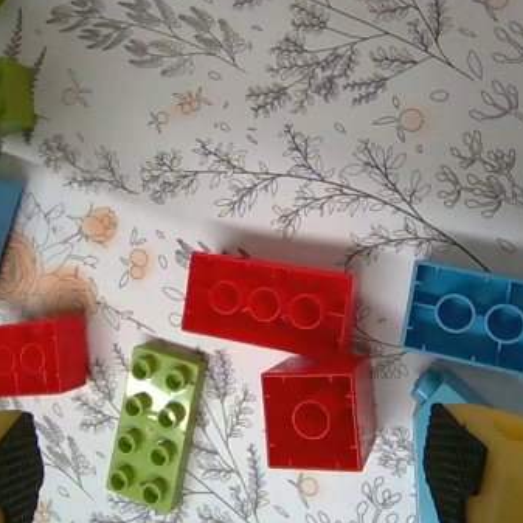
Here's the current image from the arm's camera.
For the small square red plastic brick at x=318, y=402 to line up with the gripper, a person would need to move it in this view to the left.
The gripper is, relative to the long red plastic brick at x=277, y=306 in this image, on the left.
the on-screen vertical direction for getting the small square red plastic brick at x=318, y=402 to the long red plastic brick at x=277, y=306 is up
